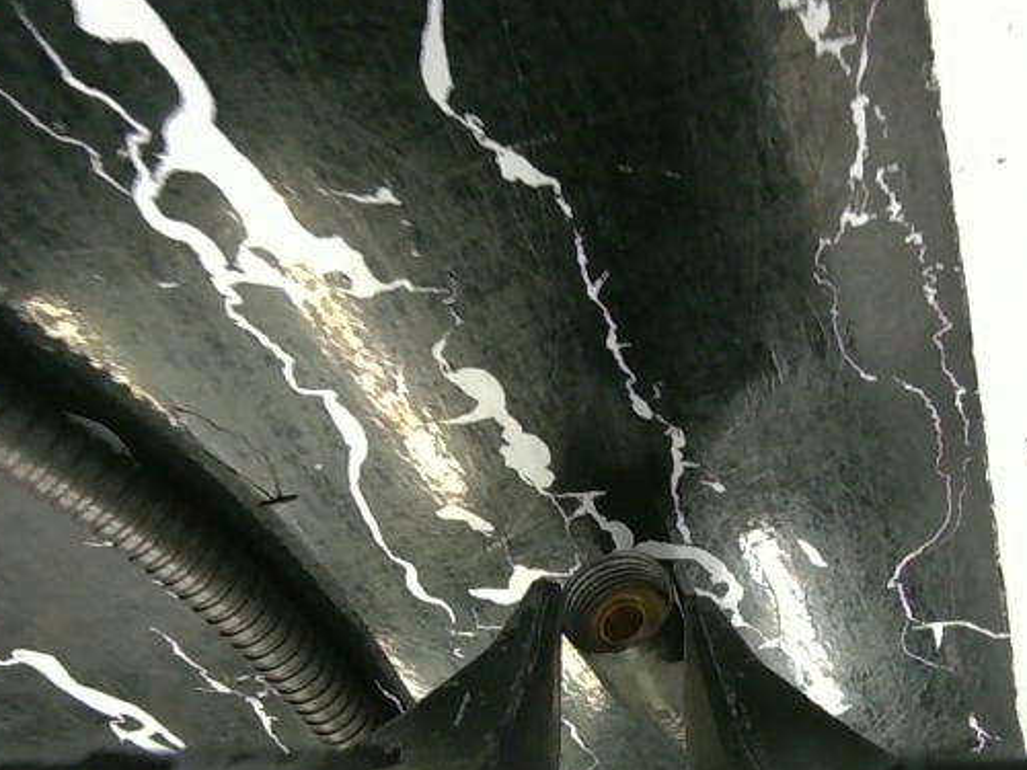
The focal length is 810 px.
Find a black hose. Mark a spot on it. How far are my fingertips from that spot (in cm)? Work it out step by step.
Where the fingertips would meet: at (627, 580), depth ≈ 14.9 cm
Black hose: at (23, 436), depth ≈ 12.9 cm
Forward = object depth - fingertip depth = 12.9 - 14.9 = -2.0 cm
Right of the fingertips ≈ -9.8 cm
Down from the fingertips ≈ -2.6 cm
Straight-line distance = √(forward² + right² + down²) = √((-2.0)² + (-9.8)² + (-2.6)²) = 10.3 cm
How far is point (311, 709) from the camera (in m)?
0.17
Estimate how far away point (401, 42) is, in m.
0.10
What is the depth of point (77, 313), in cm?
12.7
